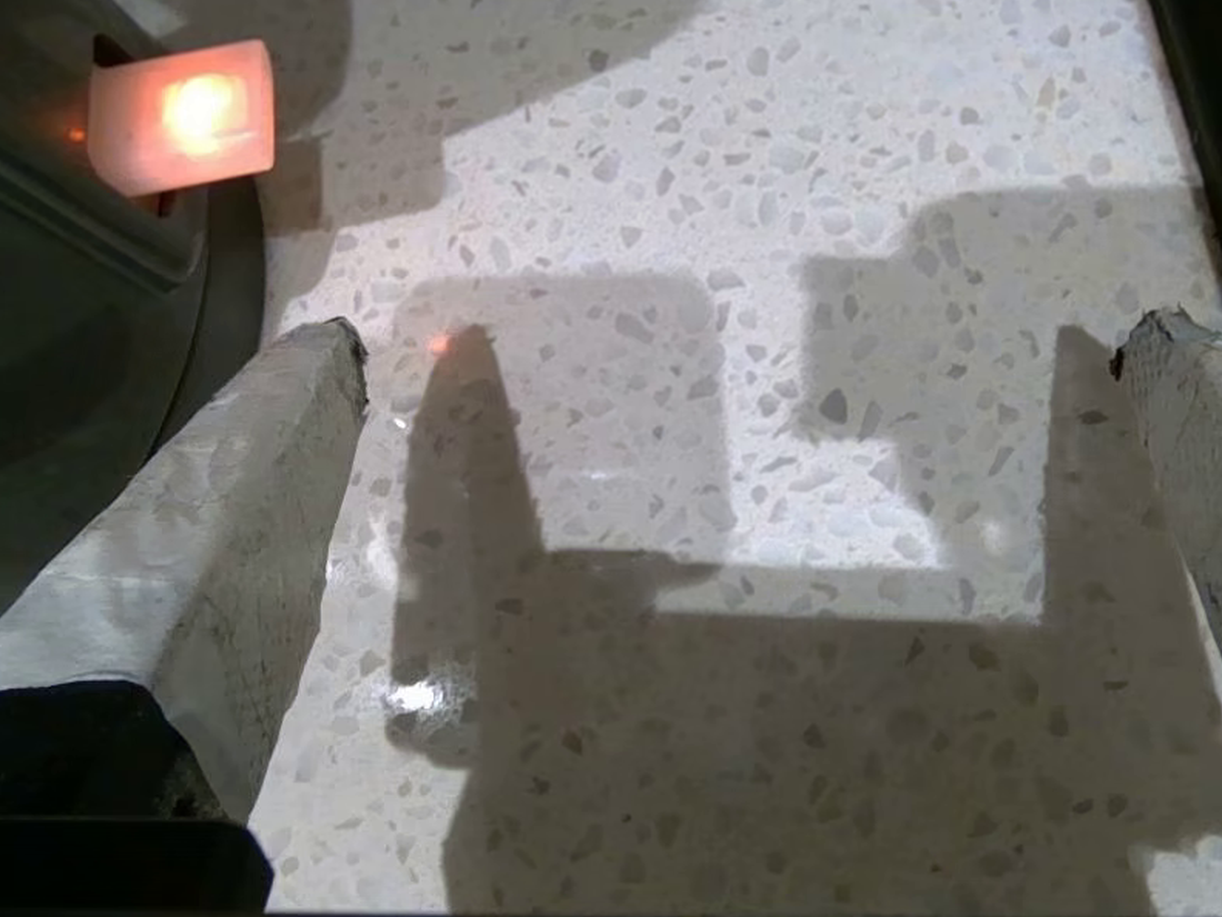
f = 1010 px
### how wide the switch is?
Around 2.3 cm, I'd say.

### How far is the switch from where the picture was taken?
About 12.3 cm.

